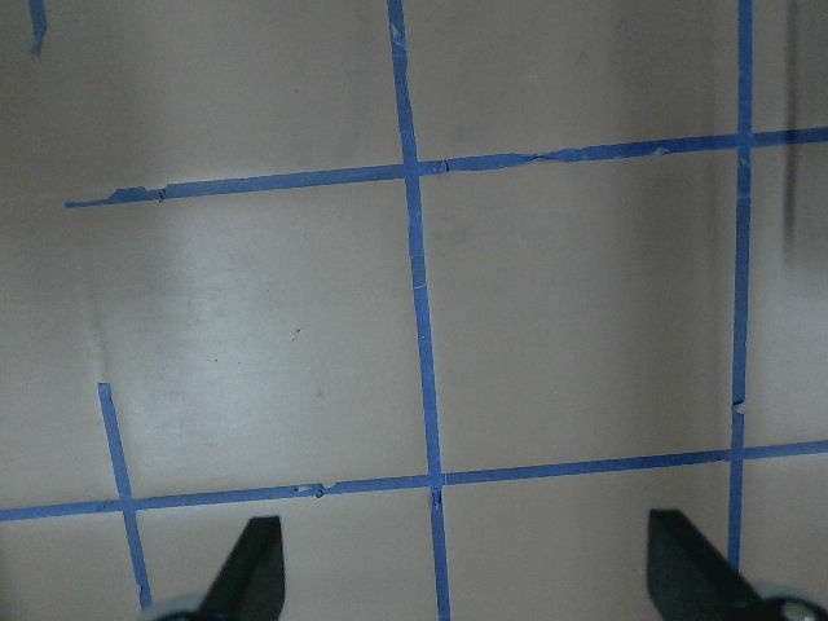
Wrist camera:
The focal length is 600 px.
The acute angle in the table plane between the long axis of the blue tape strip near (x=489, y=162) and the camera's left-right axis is 5°.
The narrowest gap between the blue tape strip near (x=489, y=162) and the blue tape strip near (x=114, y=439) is 28.5 cm.
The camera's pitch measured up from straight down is 11°.
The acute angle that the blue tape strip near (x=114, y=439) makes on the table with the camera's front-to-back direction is 5°.
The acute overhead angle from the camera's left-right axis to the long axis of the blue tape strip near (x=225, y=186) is 5°.
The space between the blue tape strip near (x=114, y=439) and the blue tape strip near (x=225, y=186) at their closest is 13.3 cm.
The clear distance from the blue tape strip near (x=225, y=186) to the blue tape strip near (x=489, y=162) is 1.3 cm.
